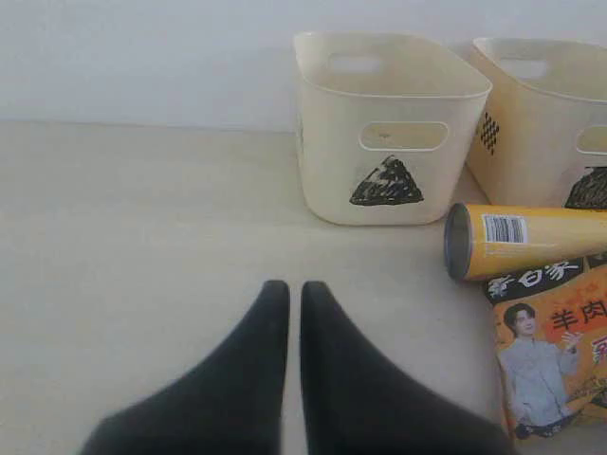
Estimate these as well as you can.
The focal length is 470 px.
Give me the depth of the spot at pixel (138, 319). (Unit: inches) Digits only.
14.4
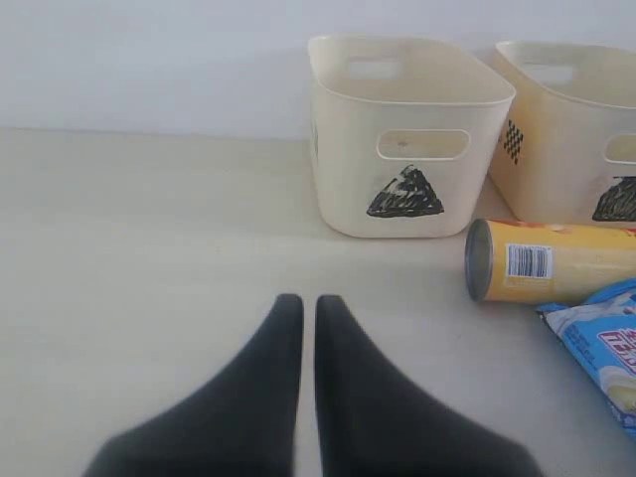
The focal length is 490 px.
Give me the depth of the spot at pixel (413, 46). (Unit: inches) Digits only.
24.5
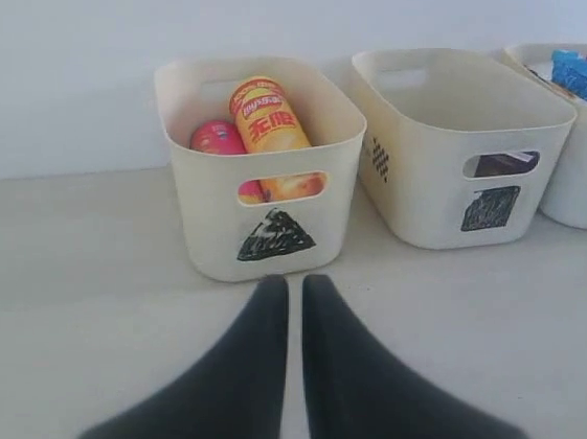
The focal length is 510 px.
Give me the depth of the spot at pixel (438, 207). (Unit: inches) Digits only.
20.3
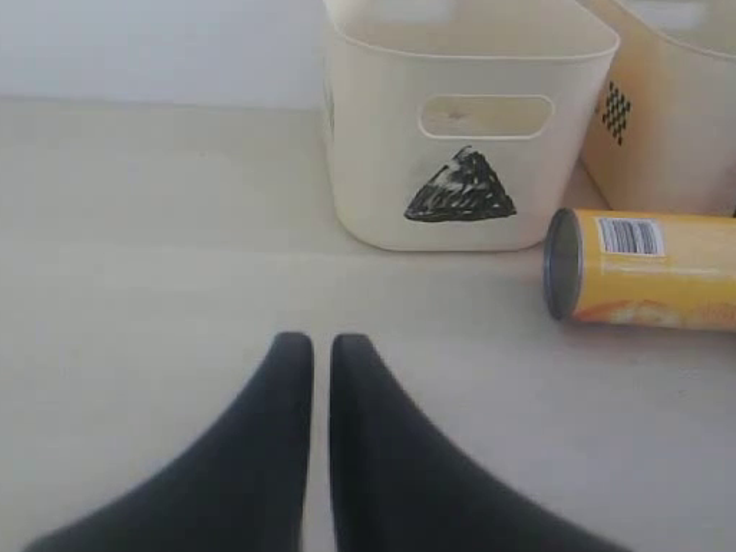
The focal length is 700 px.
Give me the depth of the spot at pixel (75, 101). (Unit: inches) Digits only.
26.4
